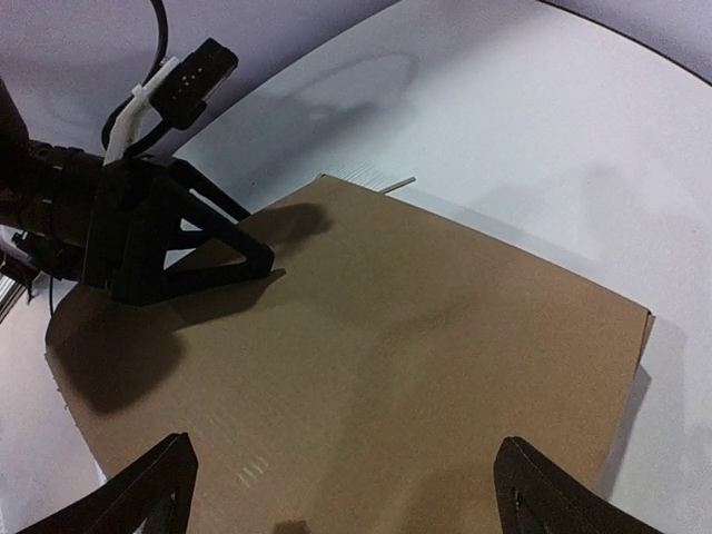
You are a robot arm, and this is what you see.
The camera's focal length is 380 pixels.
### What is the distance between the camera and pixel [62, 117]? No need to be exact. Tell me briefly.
From the lens, pixel [62, 117] is about 44 cm away.

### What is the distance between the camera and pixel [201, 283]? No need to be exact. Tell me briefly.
From the lens, pixel [201, 283] is about 20 cm away.

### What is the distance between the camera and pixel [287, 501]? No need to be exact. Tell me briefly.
From the lens, pixel [287, 501] is about 13 cm away.

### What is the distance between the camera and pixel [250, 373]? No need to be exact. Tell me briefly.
From the lens, pixel [250, 373] is about 18 cm away.

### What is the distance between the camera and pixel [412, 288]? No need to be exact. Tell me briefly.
From the lens, pixel [412, 288] is about 21 cm away.

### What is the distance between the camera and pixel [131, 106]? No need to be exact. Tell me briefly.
From the lens, pixel [131, 106] is about 17 cm away.

